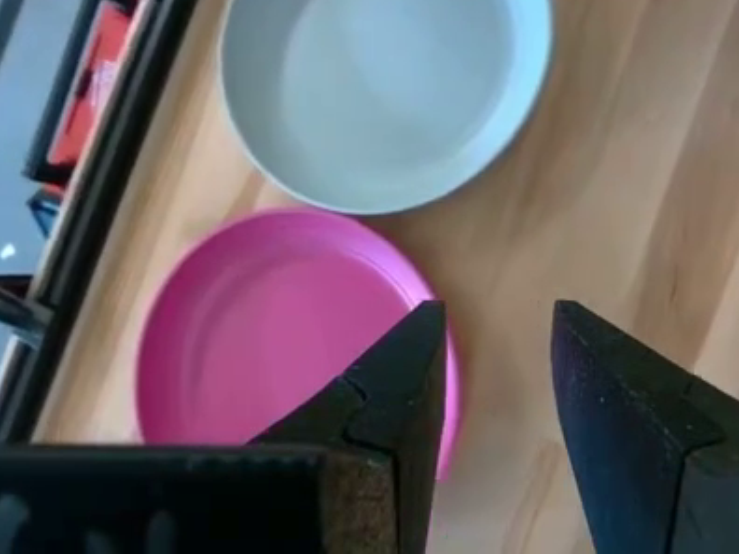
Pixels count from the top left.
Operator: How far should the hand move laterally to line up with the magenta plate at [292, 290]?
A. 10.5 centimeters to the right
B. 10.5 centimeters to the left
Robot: B.
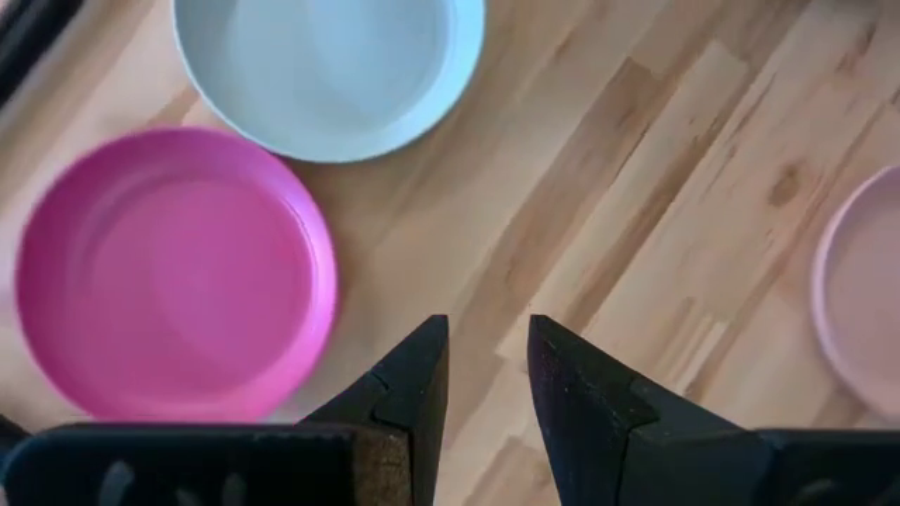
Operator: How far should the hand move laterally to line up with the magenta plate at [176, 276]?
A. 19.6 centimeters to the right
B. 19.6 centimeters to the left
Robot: B.
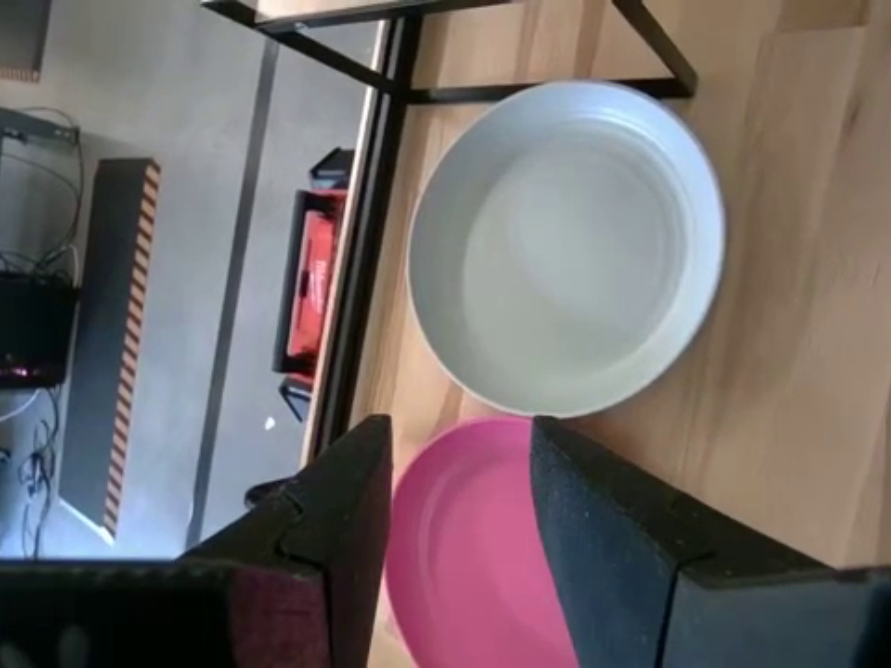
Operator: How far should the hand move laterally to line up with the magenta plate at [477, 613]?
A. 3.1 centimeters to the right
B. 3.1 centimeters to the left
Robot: A.
